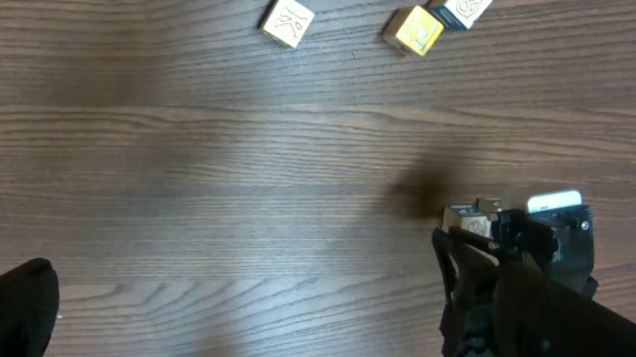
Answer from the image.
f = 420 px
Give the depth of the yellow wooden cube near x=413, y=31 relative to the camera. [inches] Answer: That's 12.9 in.
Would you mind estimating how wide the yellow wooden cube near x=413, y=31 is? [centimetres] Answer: About 3.7 cm.
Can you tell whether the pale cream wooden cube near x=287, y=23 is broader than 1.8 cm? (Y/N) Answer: Y
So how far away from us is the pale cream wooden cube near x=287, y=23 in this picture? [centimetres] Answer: Depth: 31.5 cm.
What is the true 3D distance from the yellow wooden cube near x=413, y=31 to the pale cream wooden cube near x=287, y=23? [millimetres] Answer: About 100 mm, straight-line.
